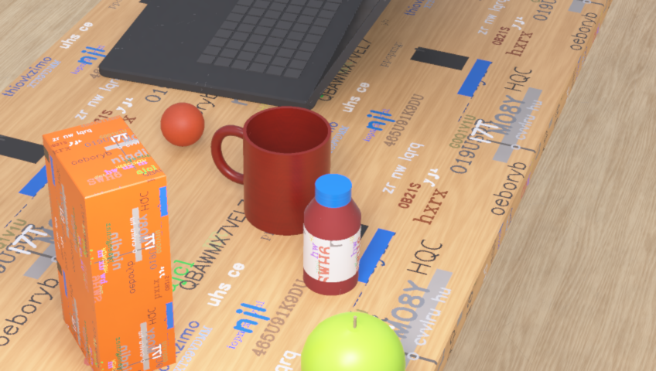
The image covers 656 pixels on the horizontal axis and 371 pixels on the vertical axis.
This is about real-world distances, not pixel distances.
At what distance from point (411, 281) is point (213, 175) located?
23.5 cm

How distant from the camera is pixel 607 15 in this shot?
2981mm

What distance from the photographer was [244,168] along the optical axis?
1248 mm

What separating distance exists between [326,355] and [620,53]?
1.950 metres

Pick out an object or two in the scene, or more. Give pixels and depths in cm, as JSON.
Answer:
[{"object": "box", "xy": [111, 245], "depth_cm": 101.9}, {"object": "ball", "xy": [182, 124], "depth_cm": 133.6}]

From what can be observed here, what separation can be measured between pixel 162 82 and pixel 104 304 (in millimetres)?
446

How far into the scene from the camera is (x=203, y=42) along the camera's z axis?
1505 mm

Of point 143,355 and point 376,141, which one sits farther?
point 376,141

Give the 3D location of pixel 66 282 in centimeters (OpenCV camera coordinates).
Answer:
(-20.7, 7.7, 110.9)

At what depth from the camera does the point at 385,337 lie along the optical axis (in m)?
1.046

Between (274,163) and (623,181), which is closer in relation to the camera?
(274,163)

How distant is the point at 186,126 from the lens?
1.337 meters

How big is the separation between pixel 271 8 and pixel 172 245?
422mm

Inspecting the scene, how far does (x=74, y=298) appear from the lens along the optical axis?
1.097 meters

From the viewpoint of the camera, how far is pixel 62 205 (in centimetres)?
105.0

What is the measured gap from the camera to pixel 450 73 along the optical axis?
148.8 cm

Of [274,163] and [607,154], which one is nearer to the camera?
[274,163]

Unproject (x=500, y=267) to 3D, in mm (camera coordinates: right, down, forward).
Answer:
(281, 133, 2280)
